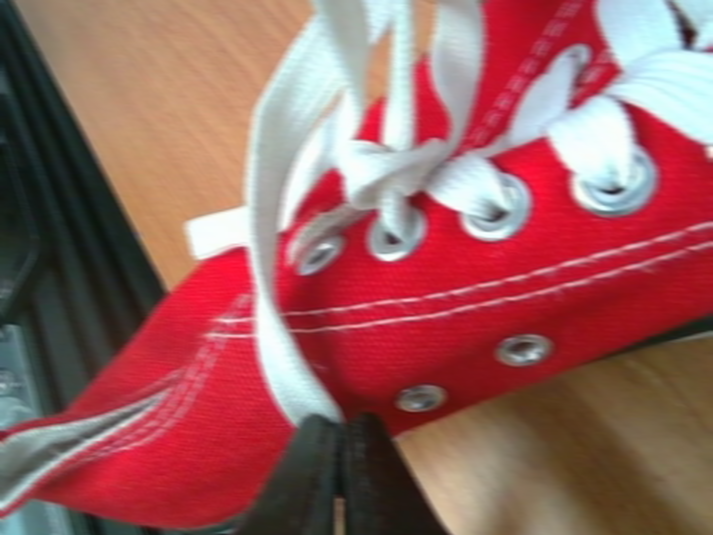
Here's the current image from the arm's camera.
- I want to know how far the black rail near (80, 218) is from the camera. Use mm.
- 279 mm
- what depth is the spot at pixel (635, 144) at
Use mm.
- 73 mm
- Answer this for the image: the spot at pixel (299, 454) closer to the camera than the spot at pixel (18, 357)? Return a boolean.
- True
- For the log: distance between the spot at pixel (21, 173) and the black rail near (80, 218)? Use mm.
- 75 mm
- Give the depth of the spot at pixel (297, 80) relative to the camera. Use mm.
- 87 mm
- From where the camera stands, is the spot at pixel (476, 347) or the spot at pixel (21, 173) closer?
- The spot at pixel (476, 347)
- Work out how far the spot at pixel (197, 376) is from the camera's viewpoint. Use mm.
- 97 mm
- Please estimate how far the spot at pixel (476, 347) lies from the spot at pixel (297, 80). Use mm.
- 49 mm
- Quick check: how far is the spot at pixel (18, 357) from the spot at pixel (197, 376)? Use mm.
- 239 mm
